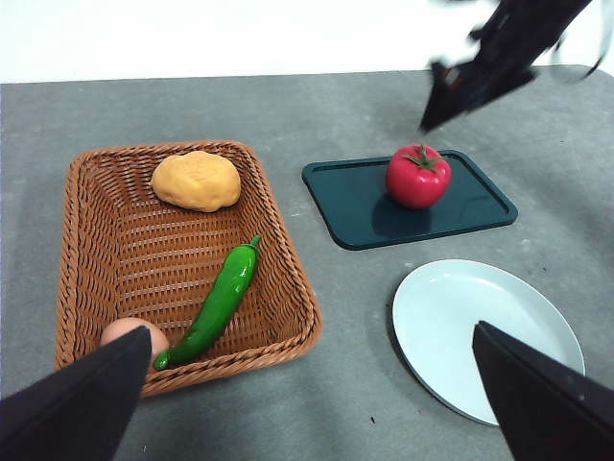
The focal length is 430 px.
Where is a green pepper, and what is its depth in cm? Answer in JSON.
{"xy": [233, 280], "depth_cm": 40.3}
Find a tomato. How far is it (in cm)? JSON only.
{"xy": [418, 175], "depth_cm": 53.2}
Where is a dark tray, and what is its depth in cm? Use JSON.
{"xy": [363, 218], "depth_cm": 54.7}
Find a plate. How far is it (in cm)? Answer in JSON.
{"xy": [446, 295], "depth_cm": 47.4}
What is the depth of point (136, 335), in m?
0.115
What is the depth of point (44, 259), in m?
0.441
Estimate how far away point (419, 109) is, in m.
0.787
